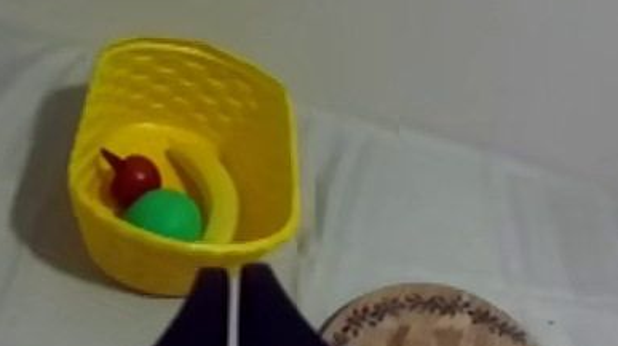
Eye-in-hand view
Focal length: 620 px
In this image, the depth of the spot at pixel (500, 136) is roughly 0.832 m.
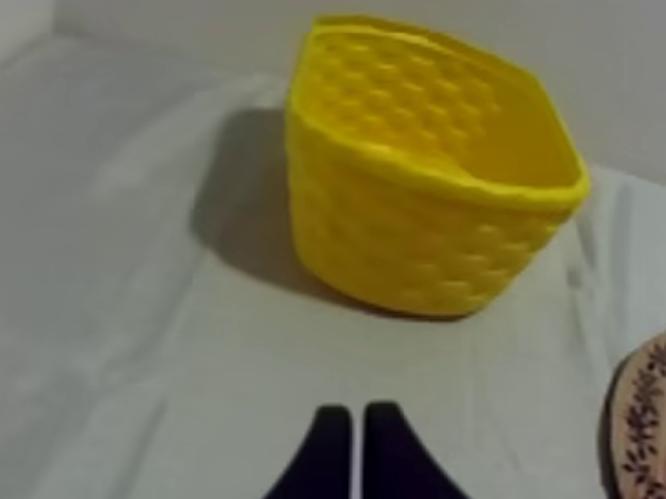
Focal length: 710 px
In this image, the depth of the spot at pixel (663, 43) is roughly 0.624 m.
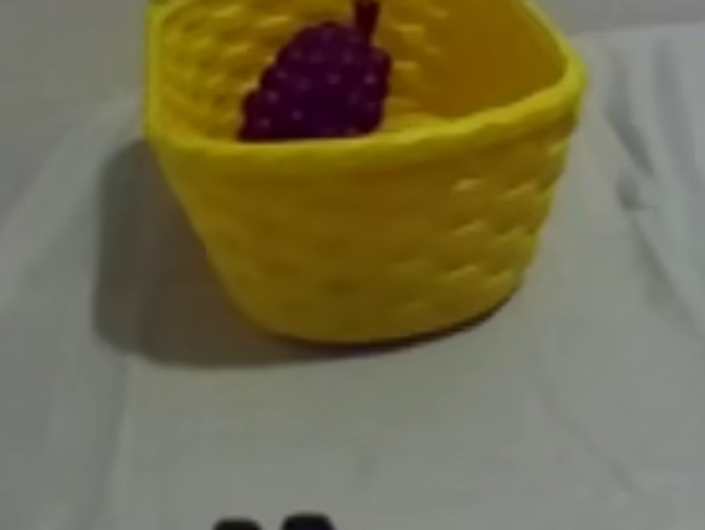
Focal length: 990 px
In this image, the depth of the spot at pixel (647, 378) is roughly 0.412 m.
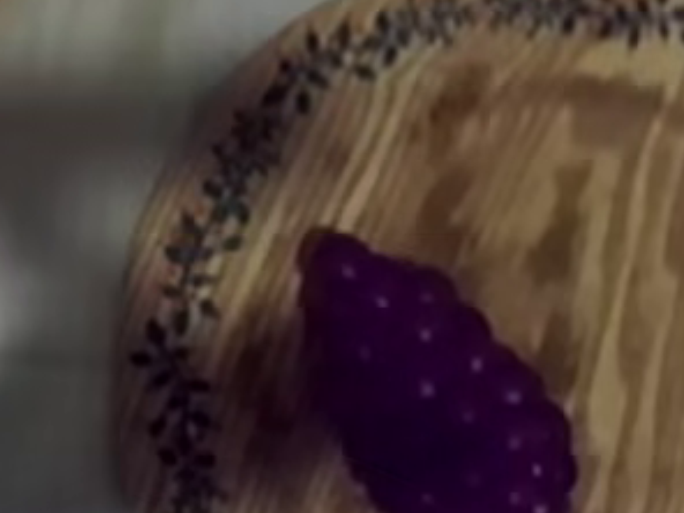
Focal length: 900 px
In this image, the depth of the spot at pixel (578, 116) is roughly 0.323 m.
